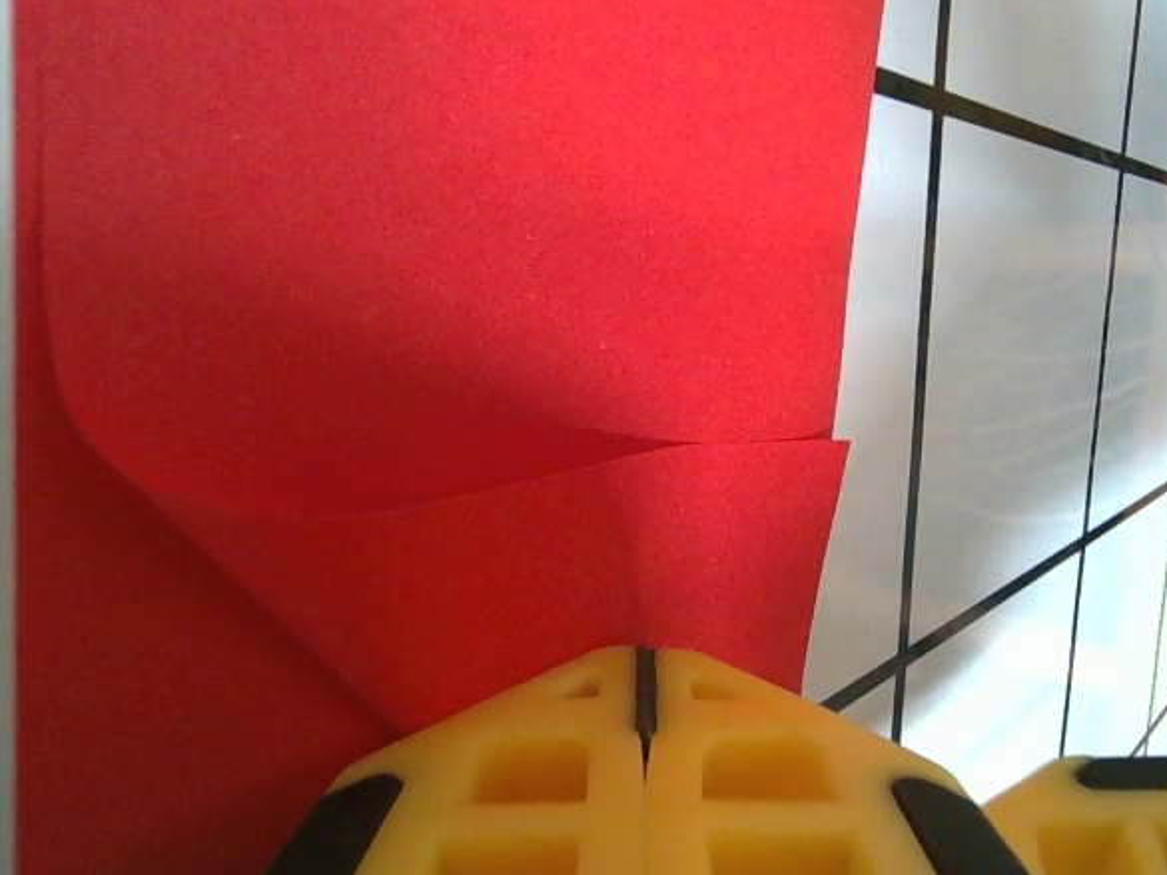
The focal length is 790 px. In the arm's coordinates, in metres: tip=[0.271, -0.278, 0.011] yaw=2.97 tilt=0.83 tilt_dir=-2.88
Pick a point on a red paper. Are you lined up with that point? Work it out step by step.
Red paper: at (423, 226)
Where the gripper would land if it went straight down: (626, 678)
Error right in the picture: about -0.025 m
Error up in the picture: about 0.053 m
Picture right, in the arm's axes = (cos(yaw), sin(yaw)) = (cos(2.97), sin(2.97)) = (-0.985, 0.171)
Picture up, in the arm's axes = (-sin(yaw), cos(yaw)) = (-0.171, -0.985)
Move = error right * picture right + error up * picture up = -0.025 * (-0.985, 0.171) + 0.053 * (-0.171, -0.985) = (0.016, -0.056) m
New position = tip + move = (0.271, -0.278) + (0.016, -0.056) = (0.287, -0.334) m
Distance to move = sqrt(0.016^2 + (-0.056)^2) = 0.058 m
Lined up (within 0.02 m)? 0.058 >= 0.02, so no
